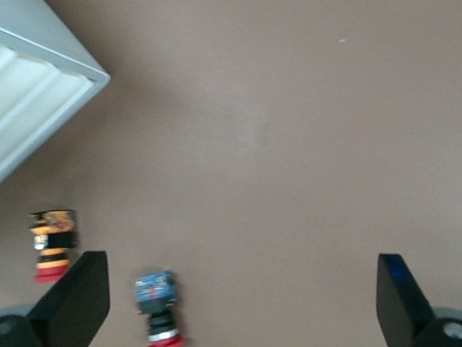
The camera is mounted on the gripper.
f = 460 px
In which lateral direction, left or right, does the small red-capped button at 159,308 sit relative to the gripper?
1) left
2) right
1)
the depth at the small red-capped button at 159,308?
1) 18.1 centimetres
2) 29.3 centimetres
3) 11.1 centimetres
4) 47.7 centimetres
4)
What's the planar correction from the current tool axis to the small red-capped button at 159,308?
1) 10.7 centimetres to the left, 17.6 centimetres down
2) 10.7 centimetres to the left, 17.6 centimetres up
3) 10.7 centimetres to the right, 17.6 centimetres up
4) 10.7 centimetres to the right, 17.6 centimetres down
1)
